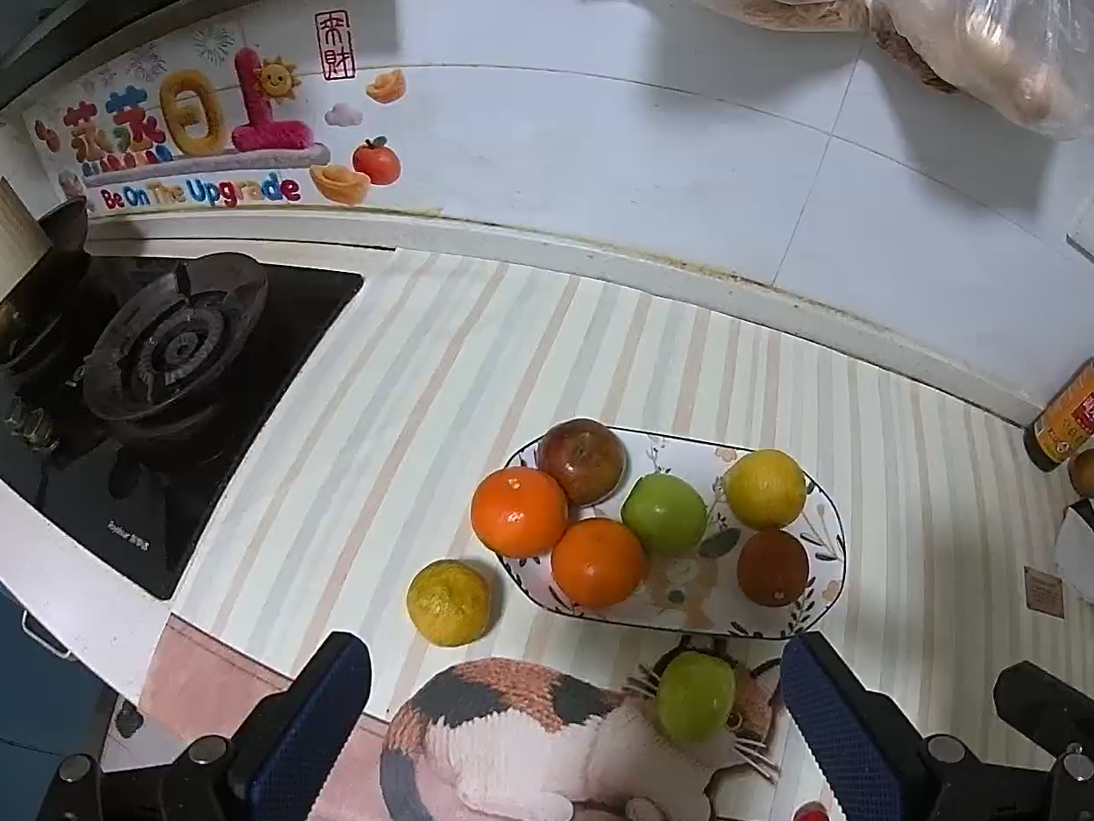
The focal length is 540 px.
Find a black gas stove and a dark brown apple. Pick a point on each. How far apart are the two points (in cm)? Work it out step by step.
Black gas stove: pixel (128, 411), depth ≈ 40.0 cm
Dark brown apple: pixel (580, 451), depth ≈ 37.5 cm
Difference across the image ≈ 45.4 cm
Depth difference = 40.0 - 37.5 = 2.5 cm
Total distance = √(difference across the image² + depth difference²) = √(45.4² + 2.5²) = 45.5 cm
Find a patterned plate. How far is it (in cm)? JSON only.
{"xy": [688, 593], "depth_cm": 38.9}
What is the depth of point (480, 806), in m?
0.31
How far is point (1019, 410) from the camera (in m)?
0.50
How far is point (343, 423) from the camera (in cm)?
45.4
